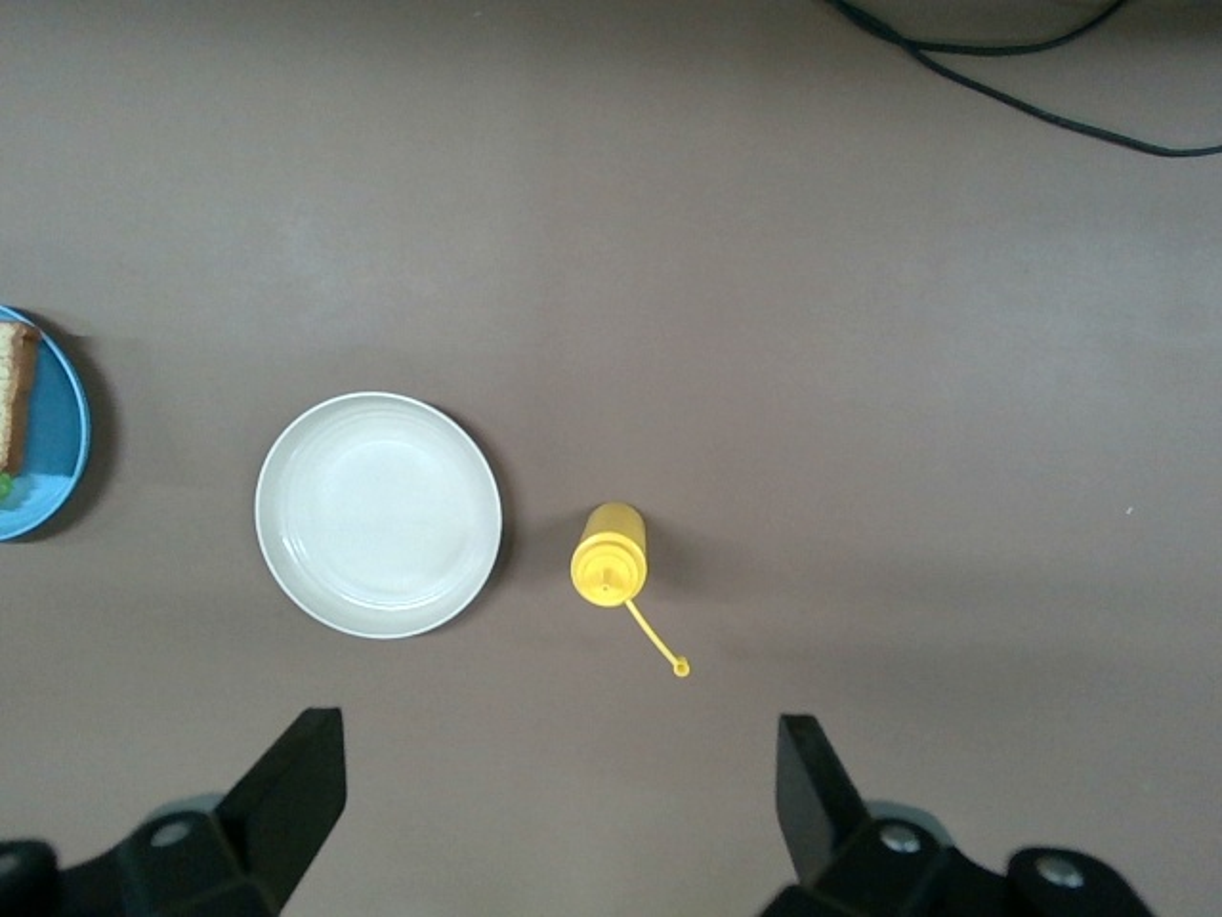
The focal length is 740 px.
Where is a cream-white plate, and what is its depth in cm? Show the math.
Location: (375, 495)
Endpoints: (256, 514), (501, 514)
Apparent size = 501 − 256 = 245 px
Physical size ≈ 19.6 cm
Depth = focal length × physical size / apparent size = 740 × 19.6 / 245 = 59.2 cm
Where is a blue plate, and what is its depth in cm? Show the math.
Location: (58, 438)
Endpoints: (31, 529), (71, 366)
Apparent size = √((71 − 31)² + (529 − 366)²) = 168 px
Physical size ≈ 14.0 cm
Depth = focal length × physical size / apparent size = 740 × 14.0 / 168 = 61.7 cm
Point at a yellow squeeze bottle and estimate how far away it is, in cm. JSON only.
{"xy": [608, 568], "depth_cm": 44.6}
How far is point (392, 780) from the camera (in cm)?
63.3
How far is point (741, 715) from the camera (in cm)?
61.3
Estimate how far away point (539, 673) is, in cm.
61.7
